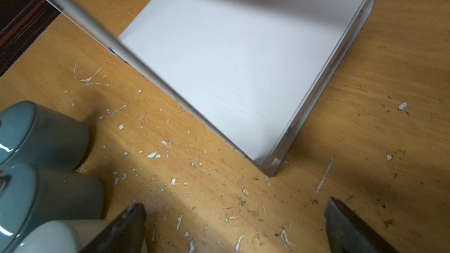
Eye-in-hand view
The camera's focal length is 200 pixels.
alignment move for the white canister at (51,245) in inches?
Left by 4.8 in / down by 2.2 in.

How far ahead along the tool axis is the blue canister at (31,134) from the TCP in inches?
4.7 in.

what sideways move puts the gripper in line with the blue canister at (31,134) in inches?
Left by 8.7 in.

how far till the fingertips are even with the white canister at (51,245)
Use inches.
0.7 in.

